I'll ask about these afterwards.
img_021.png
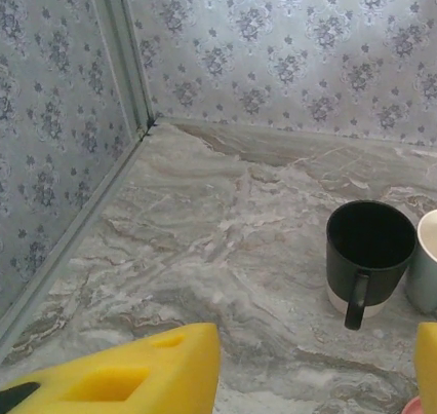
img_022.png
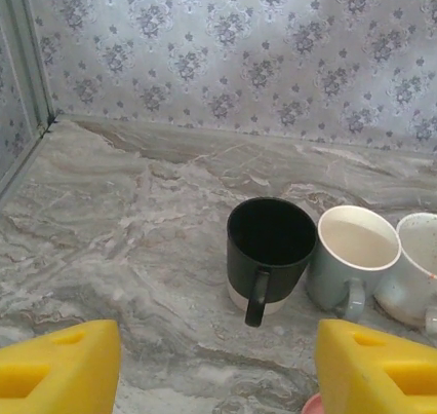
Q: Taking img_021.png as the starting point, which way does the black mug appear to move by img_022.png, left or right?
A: left
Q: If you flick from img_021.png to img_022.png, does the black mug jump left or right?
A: left
